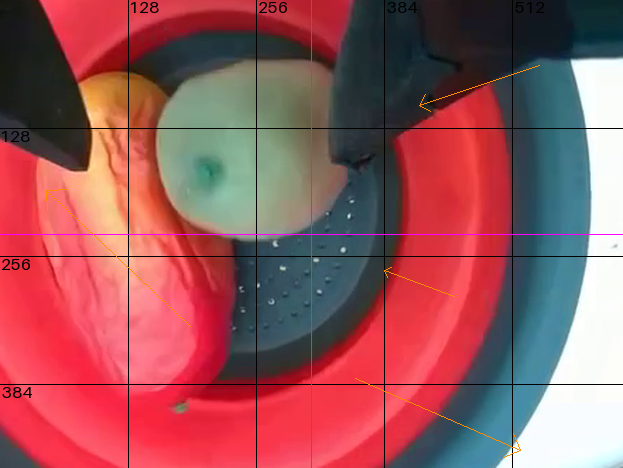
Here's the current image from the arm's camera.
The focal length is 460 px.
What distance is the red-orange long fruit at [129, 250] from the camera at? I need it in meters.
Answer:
0.133
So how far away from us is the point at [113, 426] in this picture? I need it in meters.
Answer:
0.147
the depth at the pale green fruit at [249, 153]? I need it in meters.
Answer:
0.119
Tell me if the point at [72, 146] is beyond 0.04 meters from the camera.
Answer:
Yes
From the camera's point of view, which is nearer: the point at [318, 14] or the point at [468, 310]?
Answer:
point at [468, 310]
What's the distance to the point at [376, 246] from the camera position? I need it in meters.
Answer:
0.166
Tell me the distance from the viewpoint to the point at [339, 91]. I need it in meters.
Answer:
0.096
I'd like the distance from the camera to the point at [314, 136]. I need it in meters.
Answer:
0.124
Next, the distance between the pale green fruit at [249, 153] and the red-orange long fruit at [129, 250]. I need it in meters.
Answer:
0.049
